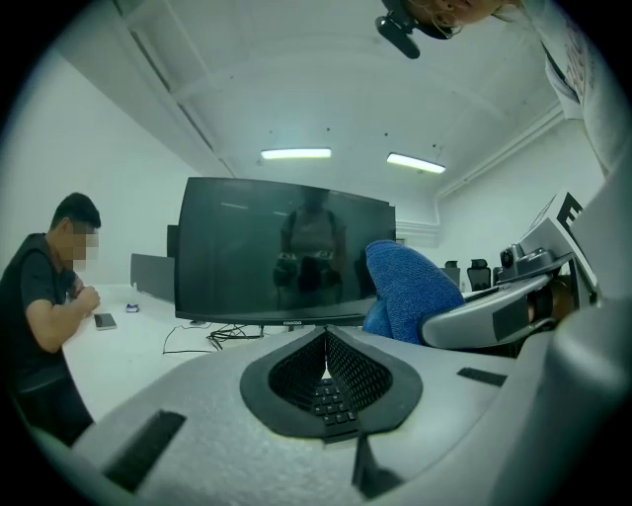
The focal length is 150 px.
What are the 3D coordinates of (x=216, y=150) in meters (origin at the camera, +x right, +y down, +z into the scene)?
(-2.111, -2.087, 2.317)

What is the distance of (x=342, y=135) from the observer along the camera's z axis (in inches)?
90.31

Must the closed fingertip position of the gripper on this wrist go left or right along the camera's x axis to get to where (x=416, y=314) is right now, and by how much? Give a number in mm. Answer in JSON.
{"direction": "right", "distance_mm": 61}

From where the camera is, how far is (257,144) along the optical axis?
8.085ft

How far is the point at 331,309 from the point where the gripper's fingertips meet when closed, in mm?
284

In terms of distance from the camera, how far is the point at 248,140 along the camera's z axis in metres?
2.339

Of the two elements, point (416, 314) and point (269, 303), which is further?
point (269, 303)

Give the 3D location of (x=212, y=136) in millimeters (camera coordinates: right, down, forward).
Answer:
(-2097, -2267, 2082)

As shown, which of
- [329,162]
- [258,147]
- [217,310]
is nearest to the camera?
[217,310]

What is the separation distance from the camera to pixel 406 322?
0.310ft

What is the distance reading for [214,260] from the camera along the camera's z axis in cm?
30.6

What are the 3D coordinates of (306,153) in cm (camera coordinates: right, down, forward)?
(-22.6, -160.6, 214.0)

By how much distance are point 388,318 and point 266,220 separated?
324 mm

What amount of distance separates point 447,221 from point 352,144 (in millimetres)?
2844

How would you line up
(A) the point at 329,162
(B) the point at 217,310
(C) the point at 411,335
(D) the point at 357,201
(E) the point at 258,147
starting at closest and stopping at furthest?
(C) the point at 411,335 → (B) the point at 217,310 → (D) the point at 357,201 → (E) the point at 258,147 → (A) the point at 329,162

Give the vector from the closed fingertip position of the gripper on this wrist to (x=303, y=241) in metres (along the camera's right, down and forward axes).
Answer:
(-0.050, -0.082, 0.254)

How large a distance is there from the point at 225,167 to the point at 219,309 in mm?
3782

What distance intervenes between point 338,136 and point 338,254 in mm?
2898

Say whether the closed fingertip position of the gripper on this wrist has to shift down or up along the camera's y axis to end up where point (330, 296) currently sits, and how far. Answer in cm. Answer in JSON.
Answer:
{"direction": "down", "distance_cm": 6.0}

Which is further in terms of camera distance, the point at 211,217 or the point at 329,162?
the point at 329,162

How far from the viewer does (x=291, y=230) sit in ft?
1.169

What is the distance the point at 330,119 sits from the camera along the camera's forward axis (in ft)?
6.451

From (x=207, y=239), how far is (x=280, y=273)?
19.4cm

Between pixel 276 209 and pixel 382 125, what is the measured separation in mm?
2887

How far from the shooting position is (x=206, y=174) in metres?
2.200

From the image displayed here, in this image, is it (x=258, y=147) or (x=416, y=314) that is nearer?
(x=416, y=314)

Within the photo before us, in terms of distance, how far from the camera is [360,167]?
9.982 ft
